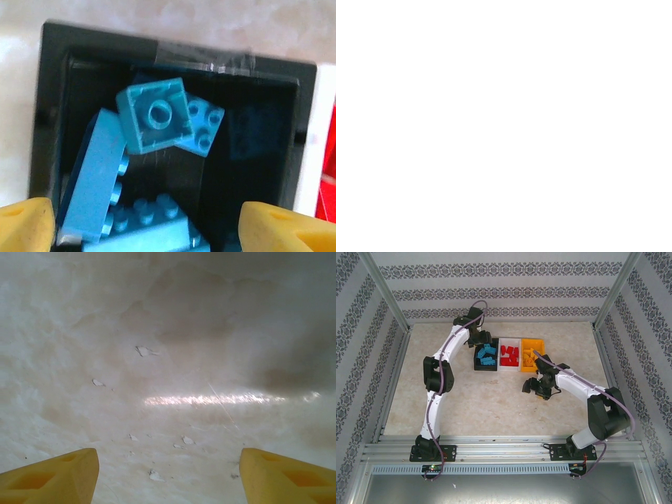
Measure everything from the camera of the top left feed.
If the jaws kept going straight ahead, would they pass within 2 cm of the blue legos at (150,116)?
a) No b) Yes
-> b
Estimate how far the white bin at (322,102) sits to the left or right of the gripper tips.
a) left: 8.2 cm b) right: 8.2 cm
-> b
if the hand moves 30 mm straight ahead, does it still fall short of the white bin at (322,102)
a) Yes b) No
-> a
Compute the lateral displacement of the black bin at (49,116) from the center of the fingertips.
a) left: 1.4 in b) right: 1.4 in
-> a
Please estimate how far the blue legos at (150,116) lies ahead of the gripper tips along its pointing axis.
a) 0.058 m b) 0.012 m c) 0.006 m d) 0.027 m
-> a
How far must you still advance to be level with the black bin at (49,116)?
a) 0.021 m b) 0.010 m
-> a
